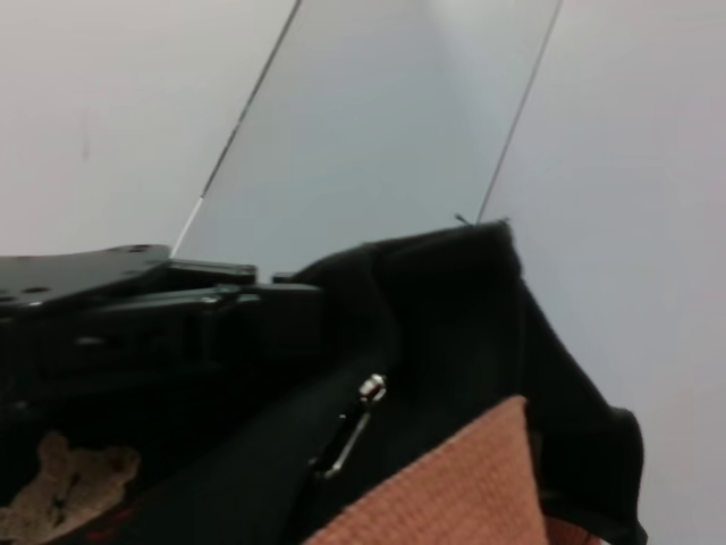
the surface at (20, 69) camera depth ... 70.8 centimeters
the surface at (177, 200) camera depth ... 84.0 centimeters
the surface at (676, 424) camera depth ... 50.3 centimeters
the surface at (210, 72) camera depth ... 84.5 centimeters
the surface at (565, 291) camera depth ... 58.4 centimeters
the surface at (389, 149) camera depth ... 74.4 centimeters
